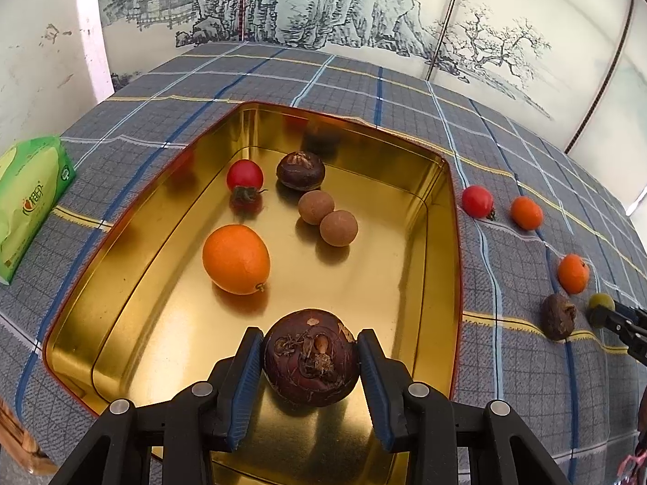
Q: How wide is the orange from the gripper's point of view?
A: Around 0.037 metres.
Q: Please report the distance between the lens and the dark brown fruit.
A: Around 0.099 metres.
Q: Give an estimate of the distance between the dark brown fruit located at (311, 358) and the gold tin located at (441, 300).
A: Around 0.086 metres.
